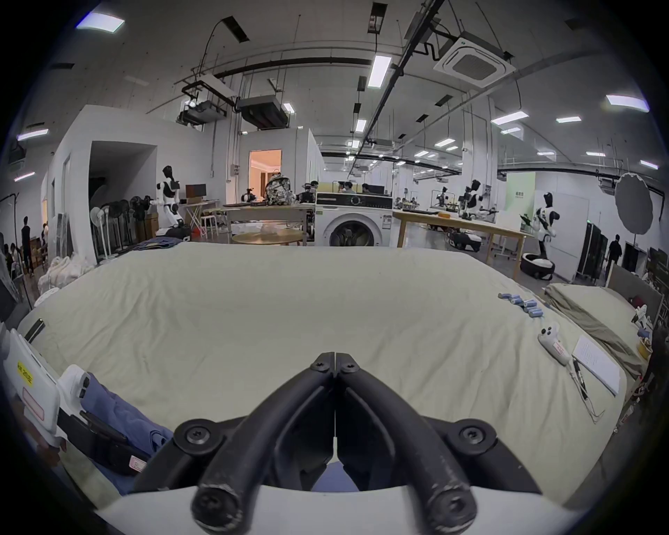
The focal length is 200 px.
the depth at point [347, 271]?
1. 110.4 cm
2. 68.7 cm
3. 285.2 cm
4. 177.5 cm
2
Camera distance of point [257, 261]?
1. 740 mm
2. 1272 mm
1
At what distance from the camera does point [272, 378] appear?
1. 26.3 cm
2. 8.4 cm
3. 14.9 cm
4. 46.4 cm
1
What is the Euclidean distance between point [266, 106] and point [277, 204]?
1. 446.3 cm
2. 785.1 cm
1
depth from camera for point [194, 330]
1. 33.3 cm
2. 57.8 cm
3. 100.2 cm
1
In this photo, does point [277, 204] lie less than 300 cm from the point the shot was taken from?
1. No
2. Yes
2
